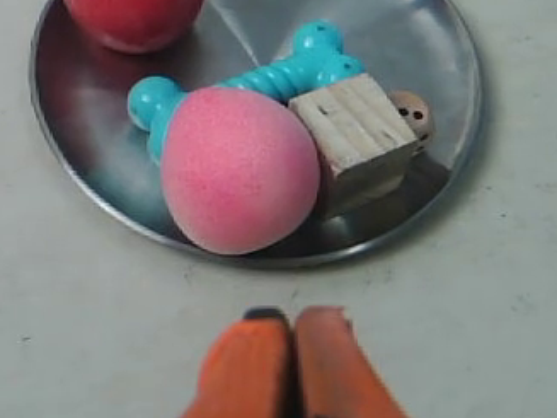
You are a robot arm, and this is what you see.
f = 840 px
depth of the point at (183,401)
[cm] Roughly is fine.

39 centimeters

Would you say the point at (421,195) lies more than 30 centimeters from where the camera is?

yes

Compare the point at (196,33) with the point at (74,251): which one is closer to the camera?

the point at (74,251)

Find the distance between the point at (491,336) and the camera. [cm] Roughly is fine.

43 centimeters

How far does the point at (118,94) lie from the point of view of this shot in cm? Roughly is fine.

47 centimeters

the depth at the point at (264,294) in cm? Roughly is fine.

43 centimeters

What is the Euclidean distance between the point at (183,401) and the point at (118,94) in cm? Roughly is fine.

18 centimeters

